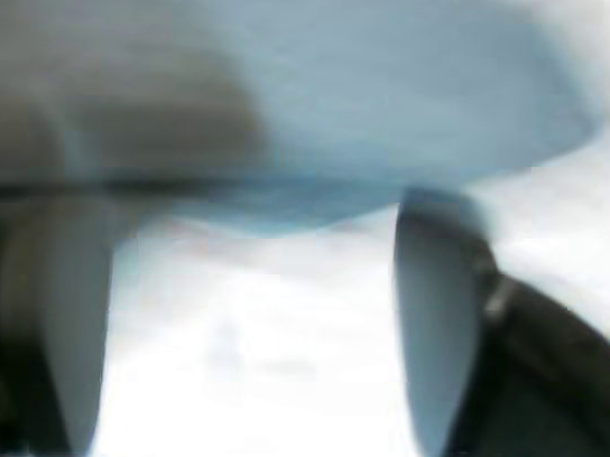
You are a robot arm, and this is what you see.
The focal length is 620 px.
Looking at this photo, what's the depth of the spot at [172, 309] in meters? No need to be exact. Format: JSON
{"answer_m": 0.22}
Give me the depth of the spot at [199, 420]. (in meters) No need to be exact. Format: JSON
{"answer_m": 0.22}
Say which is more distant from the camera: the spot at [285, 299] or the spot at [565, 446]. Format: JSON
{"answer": "spot at [285, 299]"}
